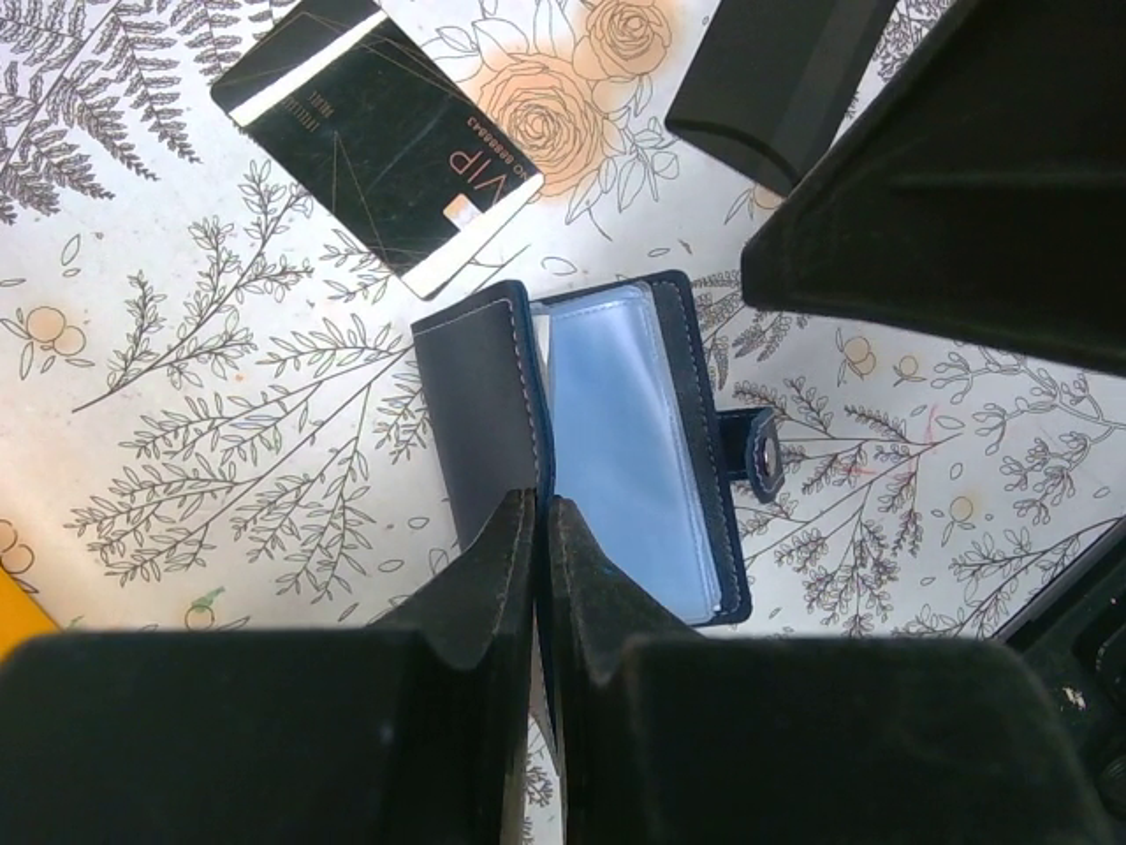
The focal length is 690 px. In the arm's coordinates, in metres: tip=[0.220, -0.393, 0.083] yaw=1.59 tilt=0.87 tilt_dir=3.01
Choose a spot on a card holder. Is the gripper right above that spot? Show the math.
Card holder: at (576, 395)
Going straight down, the gripper lands at: (504, 483)
Error right in the picture ≈ 0.016 m
Error up in the picture ≈ 0.027 m
Picture right, in the arm's axes = (cos(yaw), sin(yaw)) = (cos(1.59), sin(1.59)) = (-0.019, 1.000)
Picture up, in the arm's axes = (-sin(yaw), cos(yaw)) = (-1.000, -0.019)
Move = error right × picture right + error up × picture up = 0.016 × (-0.019, 1.000) + 0.027 × (-1.000, -0.019) = (-0.027, 0.015) m
Target = tip + move = (0.220, -0.393) + (-0.027, 0.015) = (0.193, -0.378) m
Distance to move = √((-0.027)² + 0.015²) = 0.031 m
Lined up (within 0.02 m)? 0.031 ≥ 0.02, so no
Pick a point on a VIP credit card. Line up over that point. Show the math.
VIP credit card: at (338, 95)
Going straight down, the gripper lands at: (504, 483)
Error right in the picture ≈ -0.051 m
Error up in the picture ≈ 0.114 m
Picture right, in the arm's axes = (cos(yaw), sin(yaw)) = (cos(1.59), sin(1.59)) = (-0.019, 1.000)
Picture up, in the arm's axes = (-sin(yaw), cos(yaw)) = (-1.000, -0.019)
Move = error right × picture right + error up × picture up = -0.051 × (-0.019, 1.000) + 0.114 × (-1.000, -0.019) = (-0.113, -0.053) m
Target = tip + move = (0.220, -0.393) + (-0.113, -0.053) = (0.107, -0.446) m
Distance to move = √((-0.113)² + (-0.053)²) = 0.125 m
Lined up before moving (within 0.02 m)? 0.125 ≥ 0.02, so no
